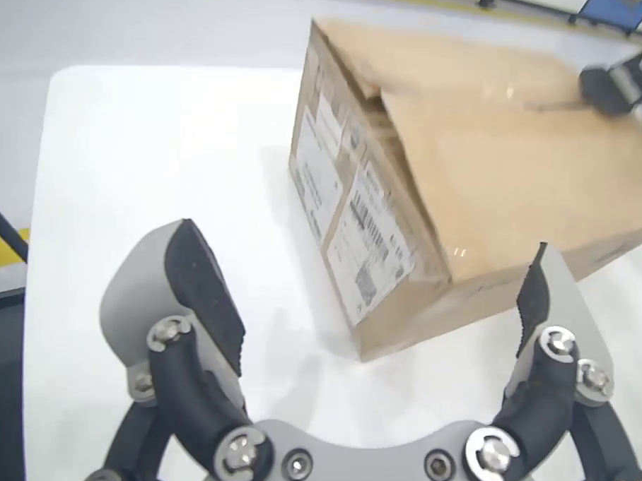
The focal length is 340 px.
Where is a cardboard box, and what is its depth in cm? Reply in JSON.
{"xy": [438, 157], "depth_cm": 20.4}
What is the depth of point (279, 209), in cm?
35.3
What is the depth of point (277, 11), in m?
1.767
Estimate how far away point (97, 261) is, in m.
0.270
